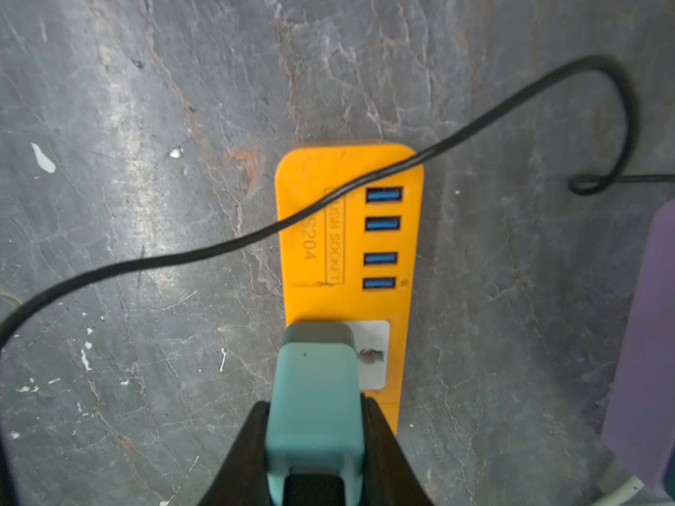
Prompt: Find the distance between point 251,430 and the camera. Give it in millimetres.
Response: 75mm

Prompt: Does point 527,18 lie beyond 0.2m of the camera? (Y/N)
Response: N

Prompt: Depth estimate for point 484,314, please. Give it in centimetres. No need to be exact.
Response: 16cm

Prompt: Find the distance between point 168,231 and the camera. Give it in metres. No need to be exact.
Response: 0.12m

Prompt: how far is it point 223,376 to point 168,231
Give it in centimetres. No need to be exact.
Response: 8cm

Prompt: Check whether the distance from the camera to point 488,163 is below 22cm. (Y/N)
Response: Y

